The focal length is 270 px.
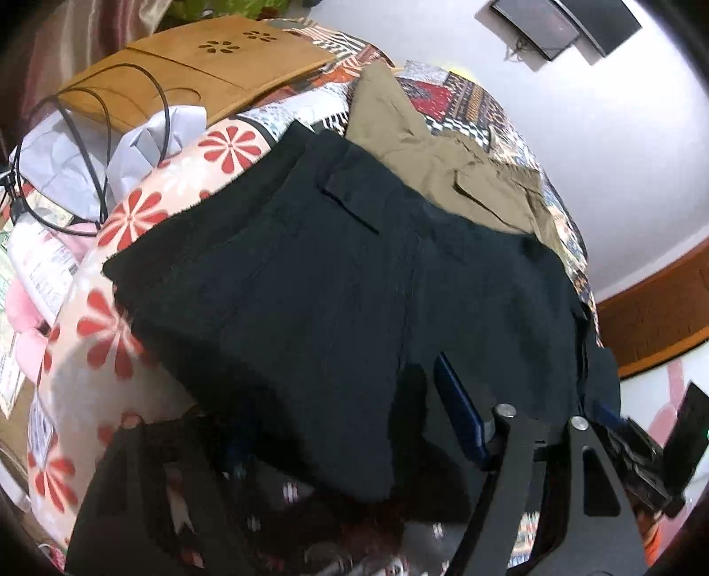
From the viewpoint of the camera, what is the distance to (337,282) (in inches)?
4.82

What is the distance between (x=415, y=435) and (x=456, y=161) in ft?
0.92

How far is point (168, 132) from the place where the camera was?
6.83 inches

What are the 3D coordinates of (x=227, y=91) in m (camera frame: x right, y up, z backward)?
(-0.169, 0.254, -0.259)

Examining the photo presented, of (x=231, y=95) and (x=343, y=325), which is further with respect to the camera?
(x=231, y=95)

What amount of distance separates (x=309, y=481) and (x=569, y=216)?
0.81 metres

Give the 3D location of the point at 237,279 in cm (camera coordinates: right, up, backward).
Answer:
(-4.6, 0.2, -9.9)

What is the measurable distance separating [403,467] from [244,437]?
0.203 ft

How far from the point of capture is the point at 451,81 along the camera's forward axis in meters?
0.49

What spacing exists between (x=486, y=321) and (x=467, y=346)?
0.03 metres

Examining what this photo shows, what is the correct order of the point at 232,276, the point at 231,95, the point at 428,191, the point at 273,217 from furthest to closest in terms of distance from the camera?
the point at 231,95, the point at 428,191, the point at 273,217, the point at 232,276

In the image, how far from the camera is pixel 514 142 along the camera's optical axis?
505 mm

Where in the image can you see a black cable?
[93,175]

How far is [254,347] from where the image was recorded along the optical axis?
0.09m

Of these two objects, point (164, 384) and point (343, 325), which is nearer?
point (164, 384)

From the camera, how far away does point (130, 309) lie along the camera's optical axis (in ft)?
0.25

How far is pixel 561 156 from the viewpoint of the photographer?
1099mm

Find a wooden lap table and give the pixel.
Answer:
[200,67]

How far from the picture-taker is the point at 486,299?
16.0 centimetres
